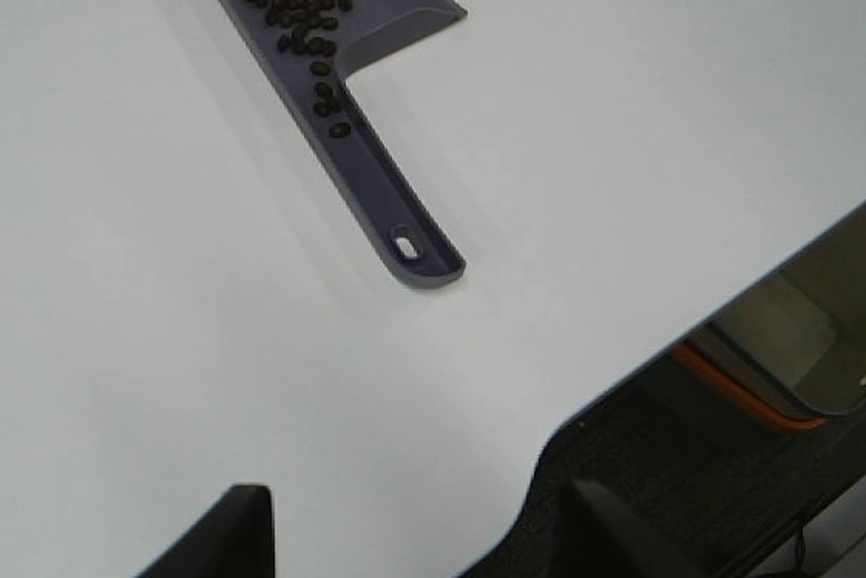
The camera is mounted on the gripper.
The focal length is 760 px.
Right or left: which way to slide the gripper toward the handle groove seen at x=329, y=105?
Left
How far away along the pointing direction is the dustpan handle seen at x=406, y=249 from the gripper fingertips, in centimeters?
27.1 cm
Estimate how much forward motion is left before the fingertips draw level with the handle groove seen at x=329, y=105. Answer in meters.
0.329 m
